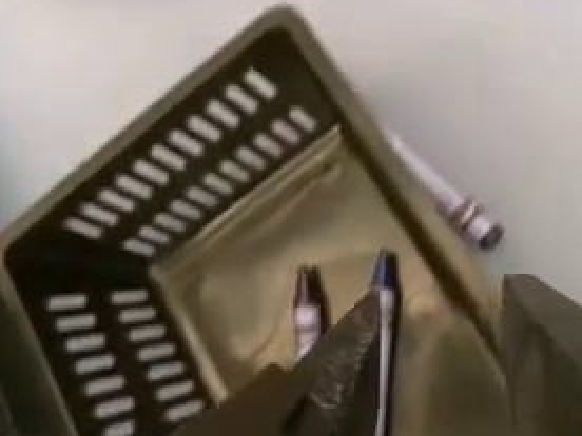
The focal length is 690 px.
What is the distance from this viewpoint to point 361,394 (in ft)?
0.254

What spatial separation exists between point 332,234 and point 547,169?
70 mm

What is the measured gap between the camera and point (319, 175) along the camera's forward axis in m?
0.223

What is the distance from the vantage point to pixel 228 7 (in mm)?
251

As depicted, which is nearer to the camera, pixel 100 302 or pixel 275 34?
pixel 275 34

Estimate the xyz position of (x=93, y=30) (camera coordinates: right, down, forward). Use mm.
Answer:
(-78, -75, 278)

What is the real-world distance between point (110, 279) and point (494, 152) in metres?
0.127

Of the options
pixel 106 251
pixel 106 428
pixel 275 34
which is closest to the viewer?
pixel 275 34

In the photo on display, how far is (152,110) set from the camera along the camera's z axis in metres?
0.179

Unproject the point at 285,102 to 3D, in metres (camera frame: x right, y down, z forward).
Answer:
(-0.001, -0.034, 0.197)

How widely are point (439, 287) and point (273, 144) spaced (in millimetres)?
67

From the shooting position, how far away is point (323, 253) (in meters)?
0.220

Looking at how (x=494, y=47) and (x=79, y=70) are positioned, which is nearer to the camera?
(x=494, y=47)

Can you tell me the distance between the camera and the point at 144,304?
0.233 meters

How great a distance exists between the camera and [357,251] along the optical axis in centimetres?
21.6

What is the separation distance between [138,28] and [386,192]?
0.125m

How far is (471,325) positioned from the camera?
0.198 metres
